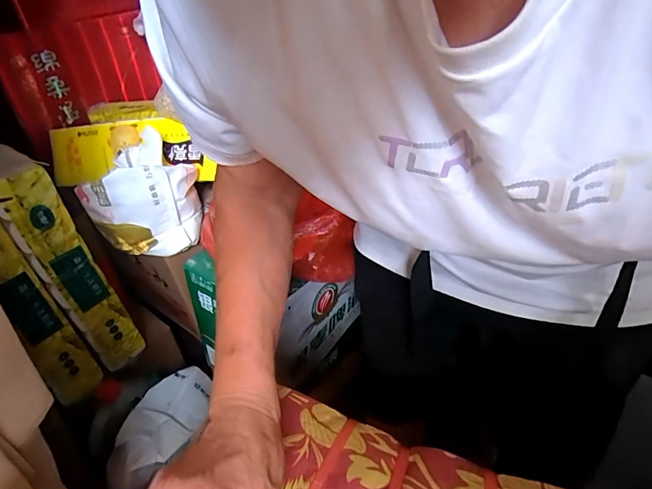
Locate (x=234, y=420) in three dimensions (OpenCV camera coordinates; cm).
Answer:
(-6.1, 11.7, 26.4)

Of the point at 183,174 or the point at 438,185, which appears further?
the point at 183,174

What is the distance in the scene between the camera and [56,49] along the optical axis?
0.784m

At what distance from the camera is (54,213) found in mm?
642

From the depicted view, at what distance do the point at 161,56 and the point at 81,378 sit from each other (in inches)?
29.29

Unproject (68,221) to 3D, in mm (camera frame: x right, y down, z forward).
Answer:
(-447, -40, 664)

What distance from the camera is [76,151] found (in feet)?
2.619

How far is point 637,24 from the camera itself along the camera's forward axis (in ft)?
0.519

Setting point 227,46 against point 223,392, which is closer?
point 227,46

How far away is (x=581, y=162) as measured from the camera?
0.200m

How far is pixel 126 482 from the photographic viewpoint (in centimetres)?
62.5

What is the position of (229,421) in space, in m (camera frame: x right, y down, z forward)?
(-0.065, 0.118, 0.266)

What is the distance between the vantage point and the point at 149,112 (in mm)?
828

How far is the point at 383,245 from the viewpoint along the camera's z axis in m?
0.491

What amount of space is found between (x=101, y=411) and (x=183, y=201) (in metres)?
0.437

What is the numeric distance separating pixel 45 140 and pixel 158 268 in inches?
14.72

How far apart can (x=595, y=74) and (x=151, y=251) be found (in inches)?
26.80

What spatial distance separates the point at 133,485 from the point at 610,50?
0.784 metres

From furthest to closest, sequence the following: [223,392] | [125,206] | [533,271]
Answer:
[125,206] → [533,271] → [223,392]

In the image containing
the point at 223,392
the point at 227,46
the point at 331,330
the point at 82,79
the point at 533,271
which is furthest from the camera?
the point at 82,79

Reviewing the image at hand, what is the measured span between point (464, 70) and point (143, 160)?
0.661 m

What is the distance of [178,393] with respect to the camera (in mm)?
785

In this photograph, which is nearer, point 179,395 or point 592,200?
point 592,200
